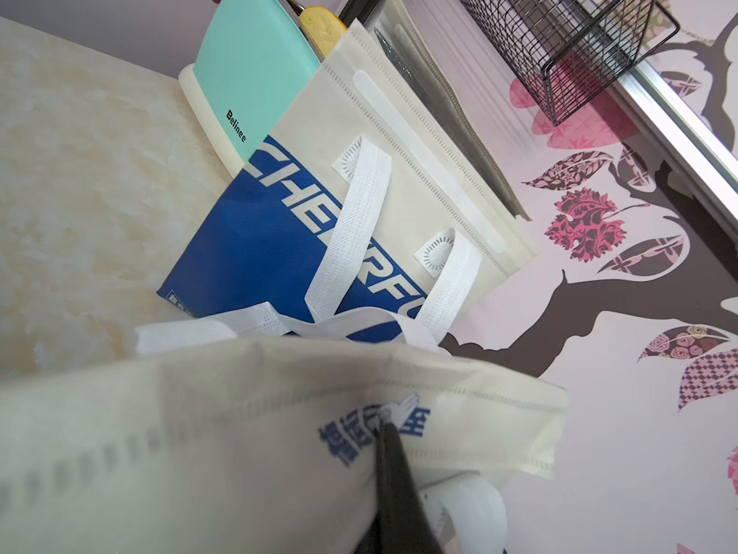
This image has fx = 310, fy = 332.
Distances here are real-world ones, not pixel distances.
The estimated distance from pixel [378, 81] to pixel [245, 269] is 16 centimetres.
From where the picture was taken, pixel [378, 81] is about 18 centimetres away.
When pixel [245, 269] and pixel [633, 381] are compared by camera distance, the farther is pixel [633, 381].
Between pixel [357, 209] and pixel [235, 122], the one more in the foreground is pixel [357, 209].
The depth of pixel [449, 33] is 47 centimetres.
